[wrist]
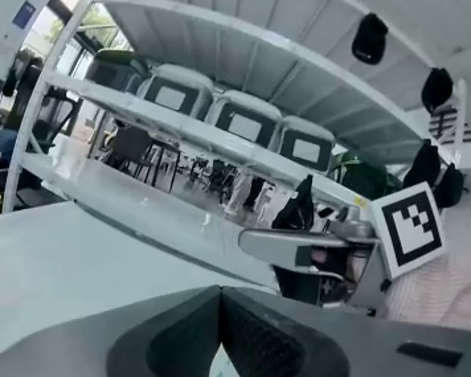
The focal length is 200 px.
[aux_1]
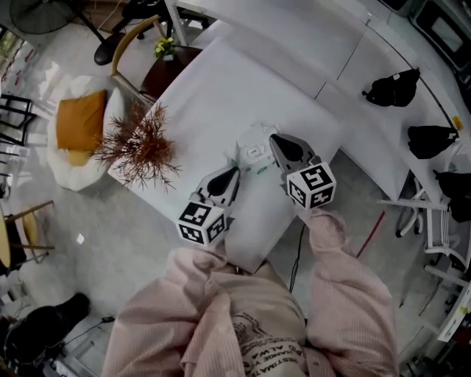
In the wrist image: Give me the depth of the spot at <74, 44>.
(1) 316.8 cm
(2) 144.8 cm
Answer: (1)
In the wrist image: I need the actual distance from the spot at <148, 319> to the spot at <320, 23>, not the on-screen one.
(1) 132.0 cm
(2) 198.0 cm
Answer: (1)
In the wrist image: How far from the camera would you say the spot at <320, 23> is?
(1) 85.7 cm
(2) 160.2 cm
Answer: (1)
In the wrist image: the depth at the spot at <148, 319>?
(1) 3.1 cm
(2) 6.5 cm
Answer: (2)
